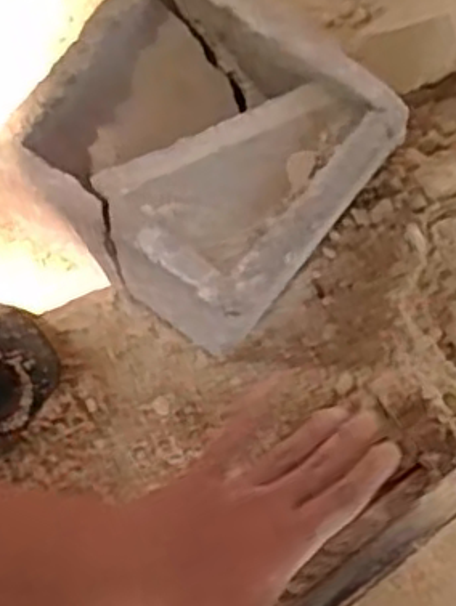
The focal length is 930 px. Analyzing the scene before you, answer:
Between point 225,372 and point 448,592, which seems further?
point 225,372

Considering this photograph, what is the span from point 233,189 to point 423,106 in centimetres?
19.5

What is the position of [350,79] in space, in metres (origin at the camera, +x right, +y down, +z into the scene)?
(0.080, -0.146, 0.612)

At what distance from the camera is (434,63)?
0.680 metres

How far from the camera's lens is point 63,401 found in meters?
0.628

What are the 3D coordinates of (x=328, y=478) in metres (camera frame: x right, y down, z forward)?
(0.053, 0.094, 0.498)

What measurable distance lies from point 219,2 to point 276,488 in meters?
0.330

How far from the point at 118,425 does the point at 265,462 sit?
0.163 metres

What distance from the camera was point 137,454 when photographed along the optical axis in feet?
2.053

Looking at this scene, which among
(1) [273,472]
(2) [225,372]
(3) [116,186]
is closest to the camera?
(1) [273,472]

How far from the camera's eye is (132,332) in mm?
647

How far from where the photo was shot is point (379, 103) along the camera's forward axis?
61.0 cm

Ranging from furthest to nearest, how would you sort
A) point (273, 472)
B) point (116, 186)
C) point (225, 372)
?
1. point (225, 372)
2. point (116, 186)
3. point (273, 472)

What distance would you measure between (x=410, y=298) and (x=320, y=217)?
0.345 feet

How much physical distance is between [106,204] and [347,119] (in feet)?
0.566

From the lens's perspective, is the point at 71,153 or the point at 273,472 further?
the point at 71,153

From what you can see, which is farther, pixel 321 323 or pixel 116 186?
pixel 321 323

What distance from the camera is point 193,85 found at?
677 millimetres

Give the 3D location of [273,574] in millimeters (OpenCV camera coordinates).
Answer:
(22, 131, 446)

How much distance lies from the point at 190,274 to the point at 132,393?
118 millimetres

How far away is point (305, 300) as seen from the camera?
25.93 inches

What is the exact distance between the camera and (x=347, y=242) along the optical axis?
665 millimetres

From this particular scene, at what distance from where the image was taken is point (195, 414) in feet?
2.077
